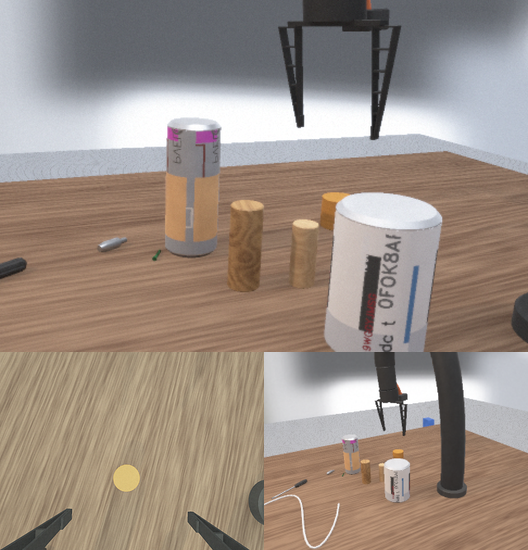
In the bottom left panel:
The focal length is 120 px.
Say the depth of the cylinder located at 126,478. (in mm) 186
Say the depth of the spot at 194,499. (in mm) 226
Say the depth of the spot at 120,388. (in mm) 237
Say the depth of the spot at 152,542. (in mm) 214
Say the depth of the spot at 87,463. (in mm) 219
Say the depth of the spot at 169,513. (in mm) 221
